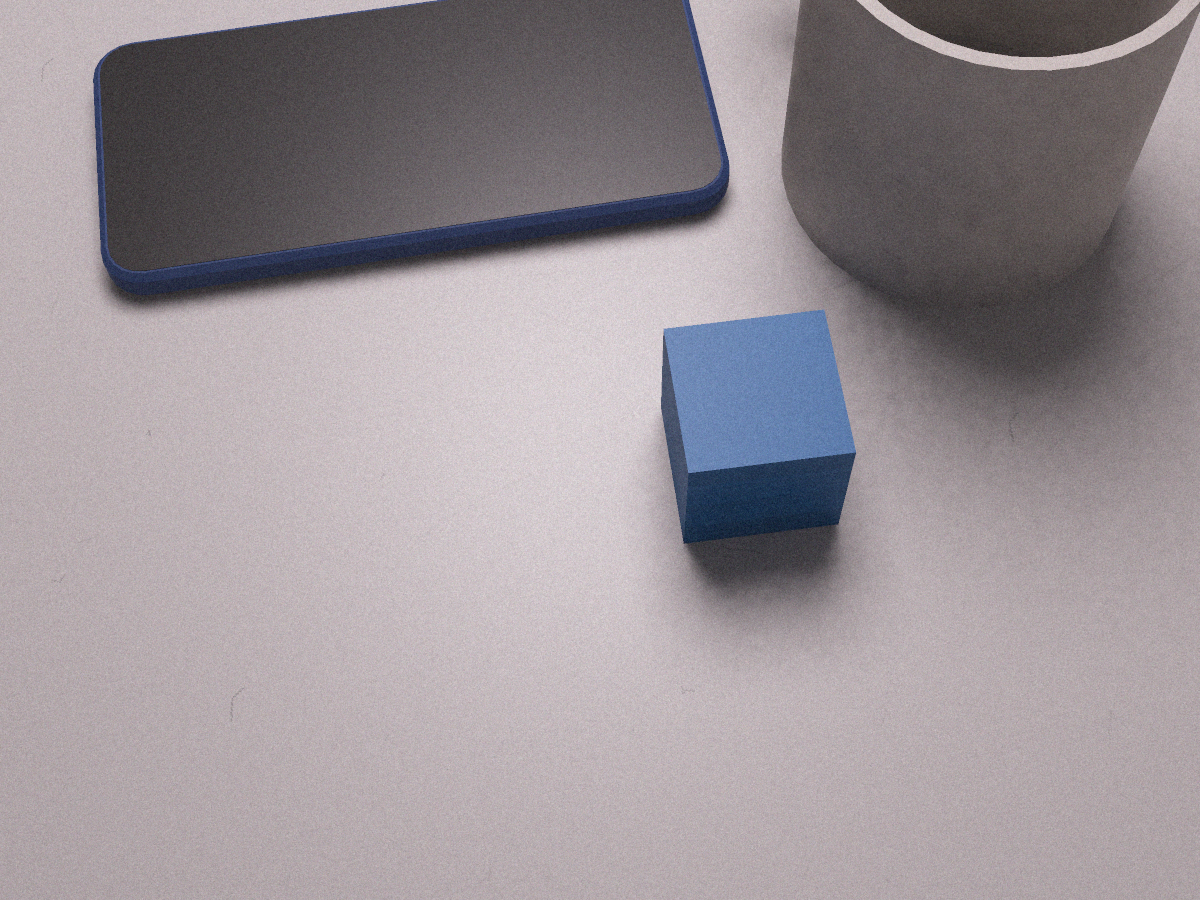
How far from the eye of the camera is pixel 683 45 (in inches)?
16.32

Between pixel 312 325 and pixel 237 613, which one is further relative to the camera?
pixel 312 325

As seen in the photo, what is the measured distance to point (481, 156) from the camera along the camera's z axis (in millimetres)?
401

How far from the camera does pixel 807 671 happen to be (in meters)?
0.351

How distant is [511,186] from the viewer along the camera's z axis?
1.301 ft

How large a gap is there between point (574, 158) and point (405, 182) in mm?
39

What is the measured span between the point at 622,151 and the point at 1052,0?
0.103 metres

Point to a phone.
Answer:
(398, 136)

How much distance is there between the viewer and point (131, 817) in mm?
340

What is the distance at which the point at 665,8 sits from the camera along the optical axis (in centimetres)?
42.0

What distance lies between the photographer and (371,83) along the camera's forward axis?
41.1cm

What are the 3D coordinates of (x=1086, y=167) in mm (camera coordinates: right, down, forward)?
(96, -56, 350)

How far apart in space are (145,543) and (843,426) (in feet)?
0.477

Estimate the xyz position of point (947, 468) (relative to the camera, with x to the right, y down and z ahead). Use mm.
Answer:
(73, 4, 372)

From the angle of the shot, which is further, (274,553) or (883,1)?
(883,1)

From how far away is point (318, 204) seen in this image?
0.395 meters

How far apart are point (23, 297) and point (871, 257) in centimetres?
18.8

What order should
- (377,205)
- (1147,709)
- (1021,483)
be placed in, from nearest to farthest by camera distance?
(1147,709)
(1021,483)
(377,205)
